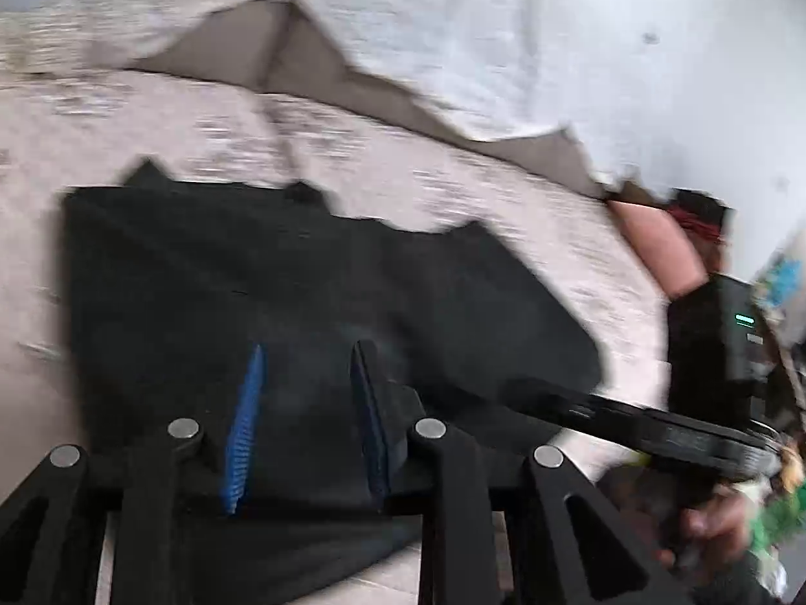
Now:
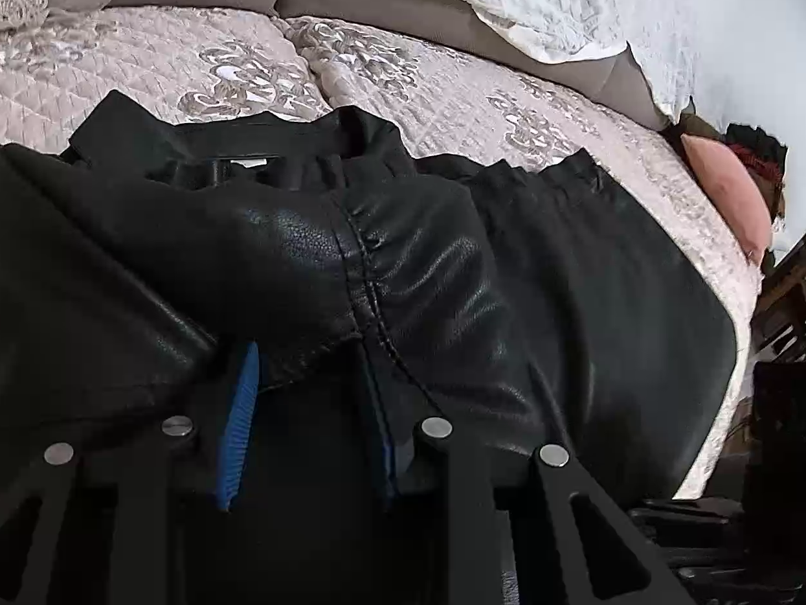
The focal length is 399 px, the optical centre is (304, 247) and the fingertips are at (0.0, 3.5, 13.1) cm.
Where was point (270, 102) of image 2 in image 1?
[250, 170]
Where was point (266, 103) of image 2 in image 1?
[247, 171]
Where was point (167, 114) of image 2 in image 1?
[175, 172]
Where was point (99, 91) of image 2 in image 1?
[126, 146]
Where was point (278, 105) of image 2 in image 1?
[256, 173]
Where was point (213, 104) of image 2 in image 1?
[209, 168]
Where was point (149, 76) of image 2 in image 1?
[161, 139]
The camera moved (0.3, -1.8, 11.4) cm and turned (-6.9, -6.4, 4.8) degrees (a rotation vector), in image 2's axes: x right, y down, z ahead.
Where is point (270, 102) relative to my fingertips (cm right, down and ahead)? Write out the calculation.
In image 1: (250, 170)
Lens distortion: too large to triangulate
Depth by eye ≈ 26.3 cm
Right of the camera ≈ -2.3 cm
Down from the camera ≈ -10.0 cm
From the fingertips = (right, down, depth) - fingertips = (-2.3, -10.0, 26.3) - (0.0, 3.5, 13.1) = (-2.3, -13.5, 13.2) cm
Would closing now pinch that exact spot? no
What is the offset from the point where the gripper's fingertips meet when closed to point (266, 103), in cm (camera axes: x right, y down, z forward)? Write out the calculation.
In image 1: (247, 171)
Lens distortion: too large to triangulate
Depth by eye ≈ 26.1 cm
Right of the camera ≈ -2.6 cm
Down from the camera ≈ -9.9 cm
From the fingertips = (right, down, depth) - fingertips = (-2.6, -9.9, 26.1) - (0.0, 3.5, 13.1) = (-2.6, -13.4, 13.0) cm
Would closing now pinch that exact spot? no
